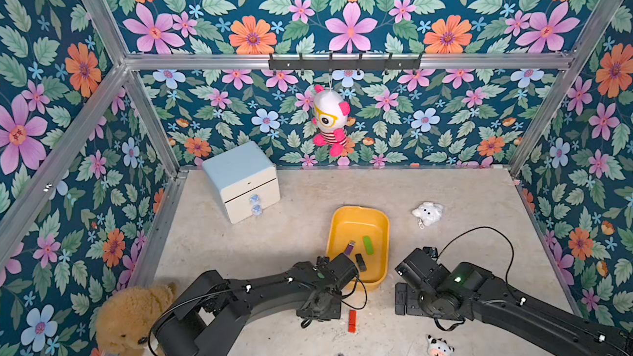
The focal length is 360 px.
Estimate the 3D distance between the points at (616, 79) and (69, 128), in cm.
124.5
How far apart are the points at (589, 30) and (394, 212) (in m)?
0.673
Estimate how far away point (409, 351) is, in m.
0.848
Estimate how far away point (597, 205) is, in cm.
90.3
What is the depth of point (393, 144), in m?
1.200
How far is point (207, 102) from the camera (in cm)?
107.0
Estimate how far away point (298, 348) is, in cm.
85.7
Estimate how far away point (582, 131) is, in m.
0.952
